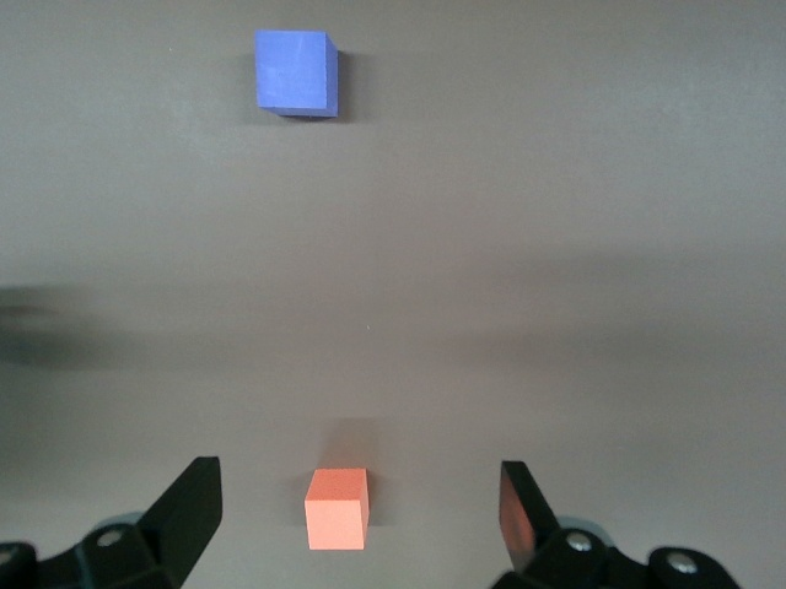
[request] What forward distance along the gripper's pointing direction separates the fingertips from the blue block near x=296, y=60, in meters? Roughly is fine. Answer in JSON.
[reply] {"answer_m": 0.26}
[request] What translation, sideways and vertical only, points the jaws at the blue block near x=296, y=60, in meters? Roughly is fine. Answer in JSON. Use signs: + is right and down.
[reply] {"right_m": -0.07, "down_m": -0.23}
